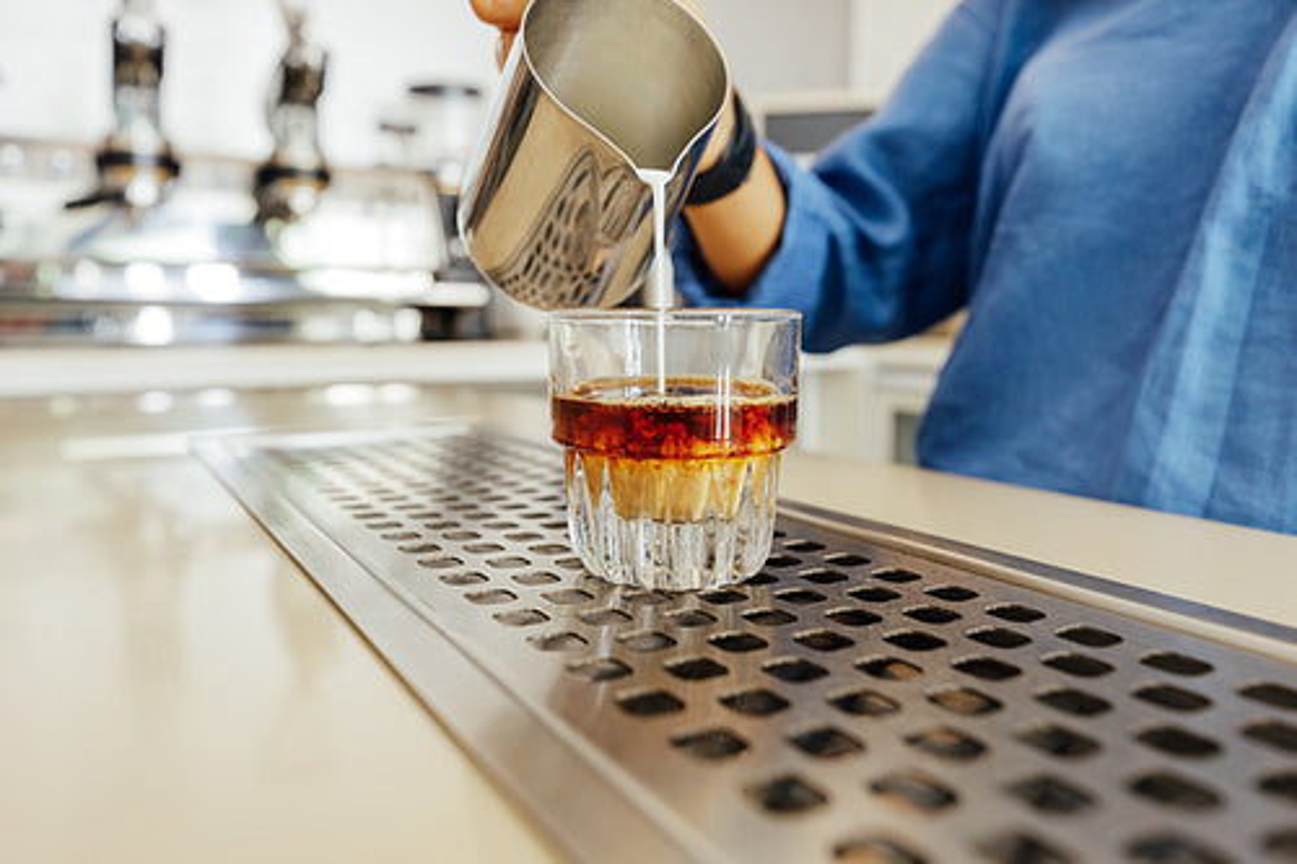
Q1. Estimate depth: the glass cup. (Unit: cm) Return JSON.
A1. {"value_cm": 45.7}

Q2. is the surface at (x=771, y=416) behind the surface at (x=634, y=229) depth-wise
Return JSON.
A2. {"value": false}

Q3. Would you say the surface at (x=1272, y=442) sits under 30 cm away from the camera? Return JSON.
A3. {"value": false}

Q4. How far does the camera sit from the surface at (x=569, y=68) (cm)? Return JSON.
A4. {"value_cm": 53.2}

